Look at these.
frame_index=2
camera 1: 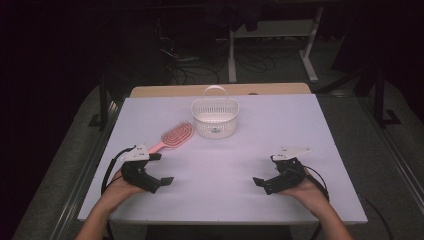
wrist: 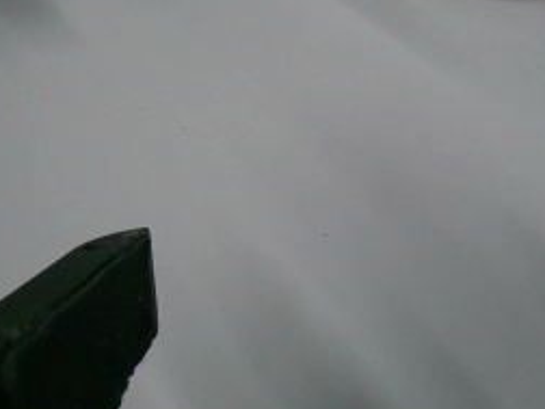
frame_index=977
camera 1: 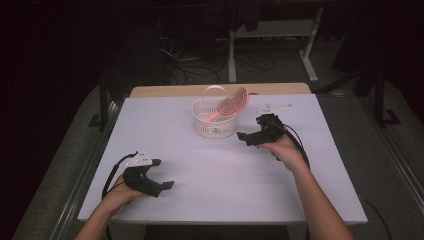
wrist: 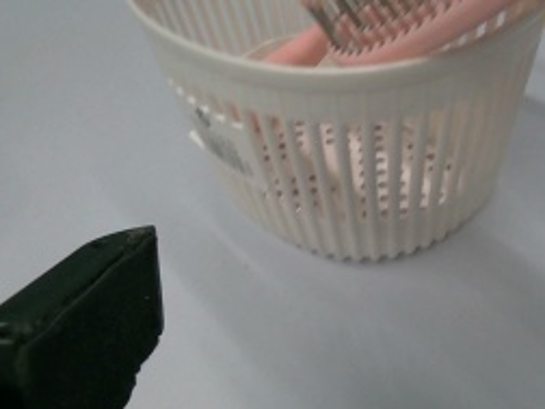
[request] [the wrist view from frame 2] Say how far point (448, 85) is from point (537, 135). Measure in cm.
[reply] 4.2
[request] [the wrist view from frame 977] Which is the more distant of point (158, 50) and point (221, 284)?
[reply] point (221, 284)
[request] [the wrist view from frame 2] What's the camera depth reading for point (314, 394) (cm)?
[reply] 13.4
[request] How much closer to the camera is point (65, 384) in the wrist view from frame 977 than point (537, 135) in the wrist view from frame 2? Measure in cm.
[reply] 10.1
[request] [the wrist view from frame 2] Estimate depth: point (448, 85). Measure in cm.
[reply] 19.0
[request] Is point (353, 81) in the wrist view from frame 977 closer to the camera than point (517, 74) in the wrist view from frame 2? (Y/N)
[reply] Y
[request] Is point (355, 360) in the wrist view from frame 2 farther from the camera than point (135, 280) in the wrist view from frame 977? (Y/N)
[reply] Y
